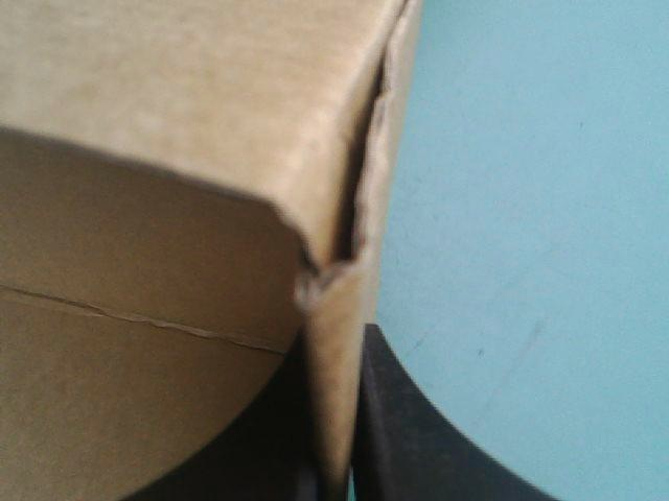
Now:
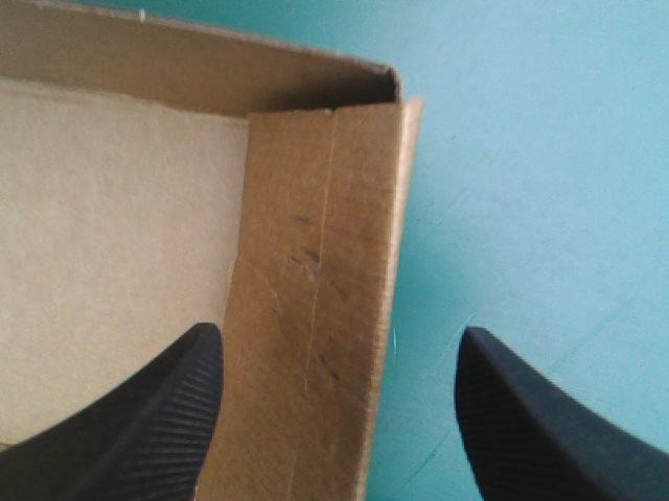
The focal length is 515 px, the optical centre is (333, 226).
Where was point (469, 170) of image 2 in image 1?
[457, 157]
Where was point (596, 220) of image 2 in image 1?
[537, 198]
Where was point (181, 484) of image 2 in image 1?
on the gripper
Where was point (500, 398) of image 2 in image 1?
on the gripper
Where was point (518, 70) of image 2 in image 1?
[490, 100]
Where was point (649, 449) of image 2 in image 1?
on the gripper
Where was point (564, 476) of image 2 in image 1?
on the gripper
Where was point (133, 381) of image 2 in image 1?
on the gripper
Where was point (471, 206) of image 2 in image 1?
[457, 180]
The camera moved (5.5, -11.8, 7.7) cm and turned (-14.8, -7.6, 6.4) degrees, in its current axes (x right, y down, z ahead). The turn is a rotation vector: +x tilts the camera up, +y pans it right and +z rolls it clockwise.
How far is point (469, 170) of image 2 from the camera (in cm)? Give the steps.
In image 1: (457, 157)
Lens distortion: small
Corrected for the turn = (457, 157) rotated by (14.8, 7.6, -6.4) degrees = (528, -13)
Disparity in y = -13 − 170 = -183 px
Pixels from centre = -13 − 226 = -239 px
Depth = (focal length × move down − pixels from centre × move ahead) / disparity = (515 × (-11.8) − (-239) × 7.7) / (-183) = (-6077 − (-1840.3)) / (-183) = -4236.7 / (-183) = 23.2 cm
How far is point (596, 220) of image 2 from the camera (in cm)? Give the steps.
In image 1: (537, 198)
Lens distortion: small
Corrected for the turn = (537, 198) rotated by (14.8, 7.6, -6.4) degrees = (623, 23)
Disparity in y = 23 − 220 = -197 px
Pixels from centre = 23 − 226 = -203 px
Depth = (focal length × move down − pixels from centre × move ahead) / disparity = (515 × (-11.8) − (-203) × 7.7) / (-197) = (-6077 − (-1563.1)) / (-197) = -4513.9 / (-197) = 22.9 cm
